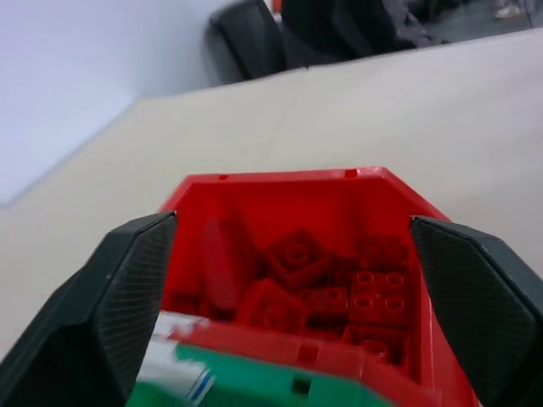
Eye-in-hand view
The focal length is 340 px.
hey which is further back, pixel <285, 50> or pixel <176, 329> pixel <285, 50>
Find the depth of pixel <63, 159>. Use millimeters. 564
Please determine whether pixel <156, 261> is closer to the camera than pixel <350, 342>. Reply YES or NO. YES
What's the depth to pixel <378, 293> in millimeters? 193
